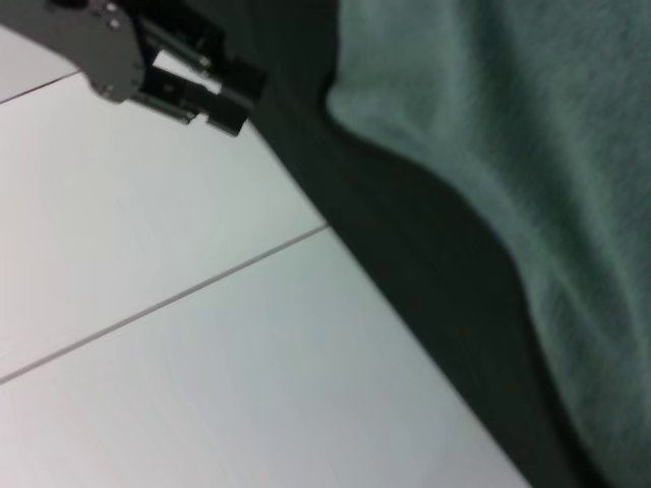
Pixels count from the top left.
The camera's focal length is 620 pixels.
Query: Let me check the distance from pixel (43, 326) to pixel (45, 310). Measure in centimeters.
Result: Just about 1.6 centimeters.
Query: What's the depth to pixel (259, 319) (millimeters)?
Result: It's 494 millimeters away.
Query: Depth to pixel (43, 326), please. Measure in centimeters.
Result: 52.7 centimeters from the camera.
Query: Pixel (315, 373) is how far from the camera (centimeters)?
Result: 45.9 centimeters from the camera.
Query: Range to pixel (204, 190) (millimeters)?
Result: I'd estimate 585 millimeters.
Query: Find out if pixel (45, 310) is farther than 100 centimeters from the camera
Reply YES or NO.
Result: NO.
